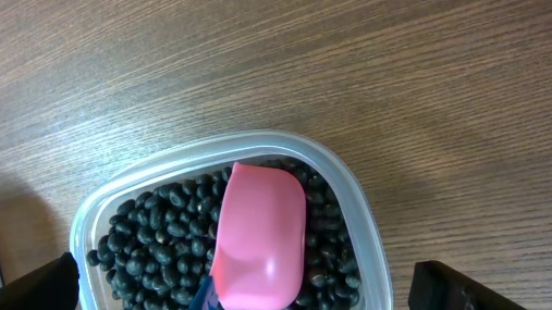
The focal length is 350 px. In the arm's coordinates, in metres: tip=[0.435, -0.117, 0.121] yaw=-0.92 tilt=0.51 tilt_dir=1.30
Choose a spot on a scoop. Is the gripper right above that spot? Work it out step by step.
Scoop: at (256, 237)
Where the gripper would land: (303, 214)
Gap right in the image: about -0.017 m
Gap up in the image: about -0.008 m
Image right, in the arm's axes = (cos(yaw), sin(yaw)) = (cos(-0.92), sin(-0.92)) = (0.606, -0.796)
Image up, in the arm's axes = (-sin(yaw), cos(yaw)) = (0.796, 0.606)
Move = gap right * image right + gap up * image up = -0.017 * (0.606, -0.796) + (-0.008) * (0.796, 0.606) = (-0.017, 0.009) m
Goal = tip + move = (0.435, -0.117) + (-0.017, 0.009) = (0.418, -0.108) m
Distance to move = sqrt((-0.017)^2 + 0.009^2) = 0.019 m
Lined up (within 0.02 m)? 0.019 < 0.02, so yes
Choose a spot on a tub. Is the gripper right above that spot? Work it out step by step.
Tub: at (363, 225)
Where the gripper would land: (303, 214)
Gap right in the image: about 0.028 m
Gap up in the image: about 0.001 m
Image right, in the arm's axes = (cos(yaw), sin(yaw)) = (cos(-0.92), sin(-0.92)) = (0.606, -0.796)
Image up, in the arm's axes = (-sin(yaw), cos(yaw)) = (0.796, 0.606)
Move = gap right * image right + gap up * image up = 0.028 * (0.606, -0.796) + 0.001 * (0.796, 0.606) = (0.018, -0.022) m
Goal = tip + move = (0.435, -0.117) + (0.018, -0.022) = (0.453, -0.139) m
Distance to move = sqrt(0.018^2 + (-0.022)^2) = 0.028 m
Lined up (within 0.02 m)? 0.028 >= 0.02, so no
